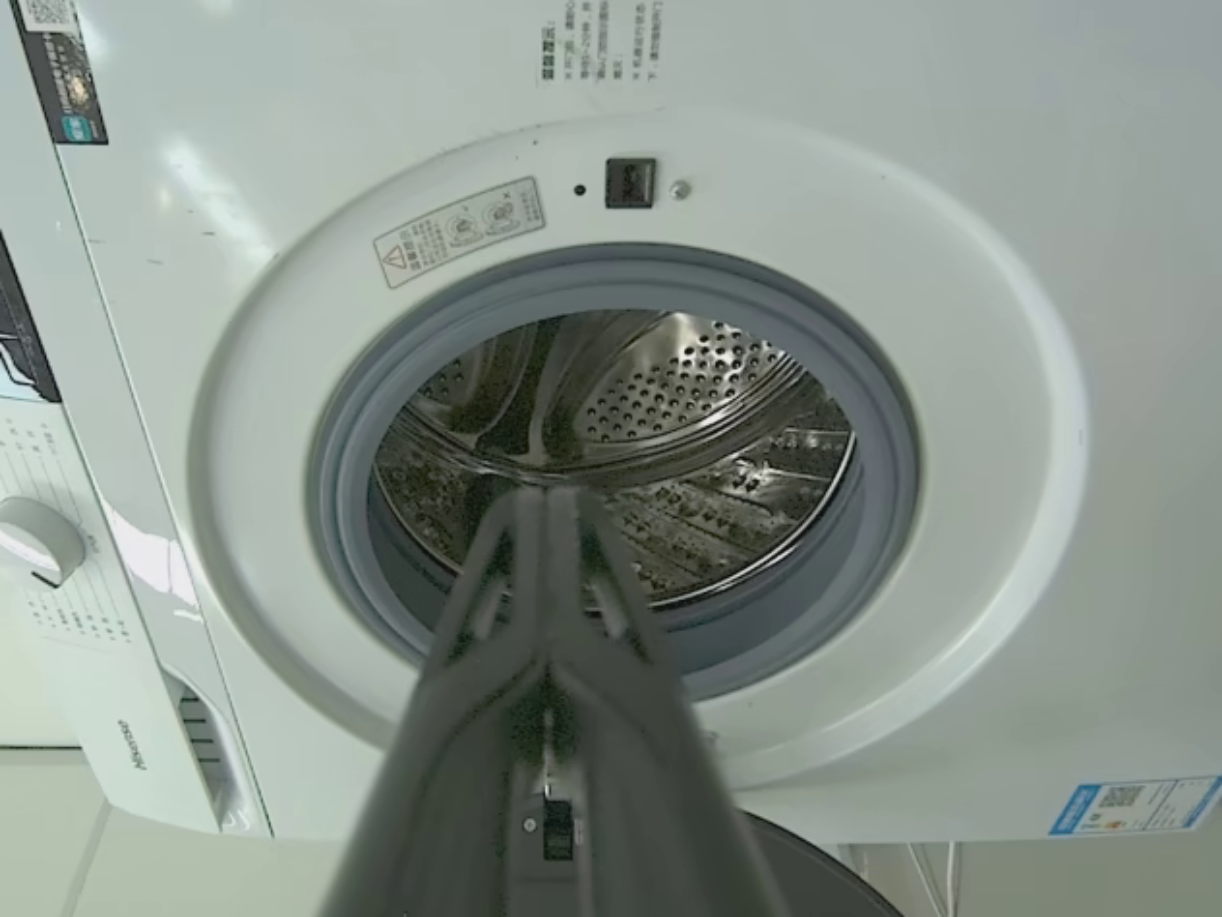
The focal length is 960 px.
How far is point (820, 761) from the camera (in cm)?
66.7
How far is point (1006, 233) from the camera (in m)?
0.425
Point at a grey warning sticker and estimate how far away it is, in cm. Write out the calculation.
Pixel: (486, 217)
Edge pixels: (381, 262), (540, 197)
Size in pixels = √((540 - 381)² + (262 - 197)²) = 172 px
Real size ≈ 8.1 cm
Depth = focal length × real size / size in pixels = 960 × 8.1 / 172 = 45.2 cm
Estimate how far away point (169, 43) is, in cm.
37.9
